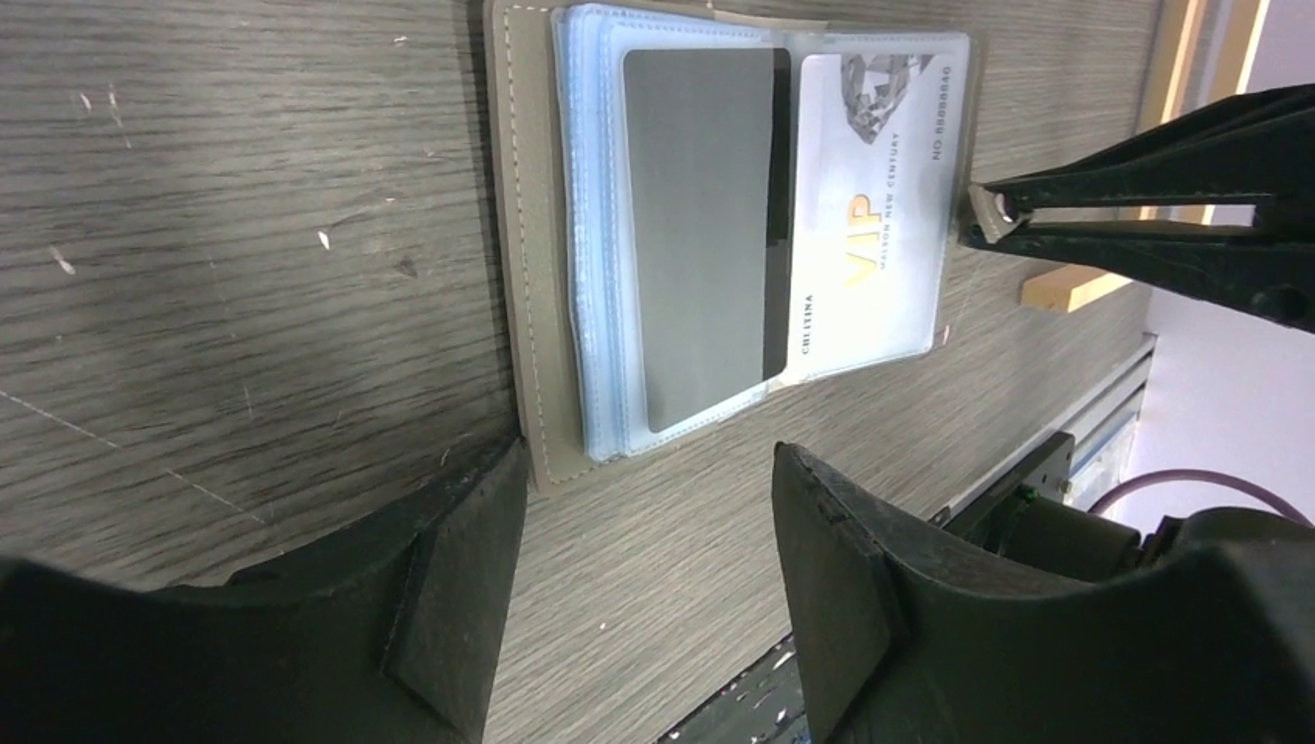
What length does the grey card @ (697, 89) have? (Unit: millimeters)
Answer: About 84mm
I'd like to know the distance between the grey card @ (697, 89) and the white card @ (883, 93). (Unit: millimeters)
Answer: About 69mm
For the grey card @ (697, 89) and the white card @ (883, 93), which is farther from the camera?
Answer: The white card
